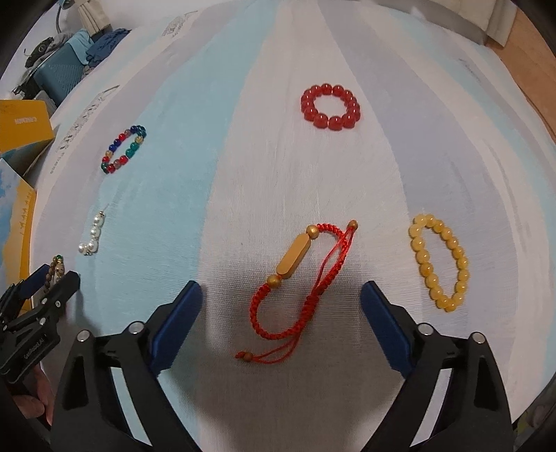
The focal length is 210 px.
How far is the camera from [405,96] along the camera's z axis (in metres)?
0.213

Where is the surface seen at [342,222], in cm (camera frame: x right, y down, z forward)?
(3.9, -0.3, 14.0)

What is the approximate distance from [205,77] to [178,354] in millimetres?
329

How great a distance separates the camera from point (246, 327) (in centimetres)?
11.5

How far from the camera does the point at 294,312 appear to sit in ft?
0.386

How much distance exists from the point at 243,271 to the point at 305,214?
0.180ft

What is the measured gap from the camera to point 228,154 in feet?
0.551

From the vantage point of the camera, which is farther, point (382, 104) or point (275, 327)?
point (382, 104)

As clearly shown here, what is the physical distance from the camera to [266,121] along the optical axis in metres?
0.184

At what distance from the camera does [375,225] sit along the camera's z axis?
0.139 meters

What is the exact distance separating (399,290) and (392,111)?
0.192 m

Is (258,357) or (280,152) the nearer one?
(258,357)

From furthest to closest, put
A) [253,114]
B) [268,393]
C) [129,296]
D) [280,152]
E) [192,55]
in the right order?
1. [192,55]
2. [253,114]
3. [280,152]
4. [129,296]
5. [268,393]

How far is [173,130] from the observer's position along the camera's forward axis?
0.617 ft

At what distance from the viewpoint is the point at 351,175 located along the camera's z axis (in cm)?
15.6

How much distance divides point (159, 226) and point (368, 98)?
0.824 ft

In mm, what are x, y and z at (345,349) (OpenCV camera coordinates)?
(36, 73, 109)

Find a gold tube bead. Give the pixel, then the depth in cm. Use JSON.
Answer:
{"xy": [293, 256], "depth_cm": 12.4}
